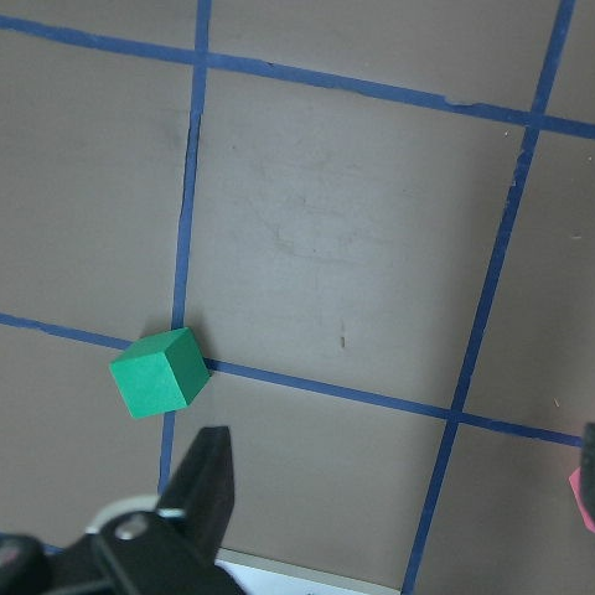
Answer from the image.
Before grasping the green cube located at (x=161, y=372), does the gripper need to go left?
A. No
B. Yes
B

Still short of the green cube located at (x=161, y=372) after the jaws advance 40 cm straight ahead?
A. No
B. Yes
A

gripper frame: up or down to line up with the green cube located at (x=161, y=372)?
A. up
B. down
B

